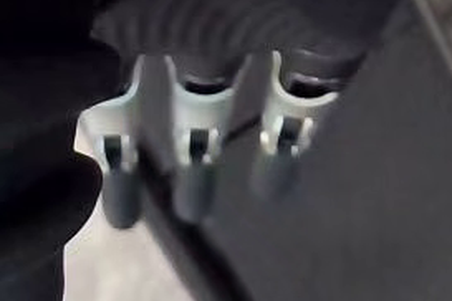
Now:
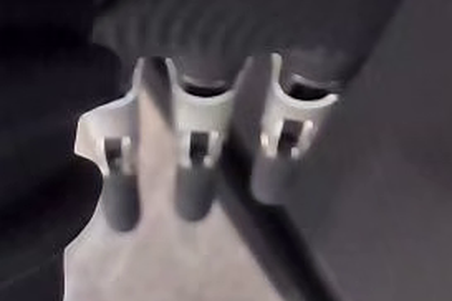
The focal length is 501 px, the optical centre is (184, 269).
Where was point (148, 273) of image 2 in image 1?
out of view
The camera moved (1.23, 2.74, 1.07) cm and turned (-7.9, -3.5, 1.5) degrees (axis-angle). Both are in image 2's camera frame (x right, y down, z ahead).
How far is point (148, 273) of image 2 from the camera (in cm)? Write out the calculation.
Match in image 1: out of view, so can't triangulate
Estimated depth ≈ 32.2 cm
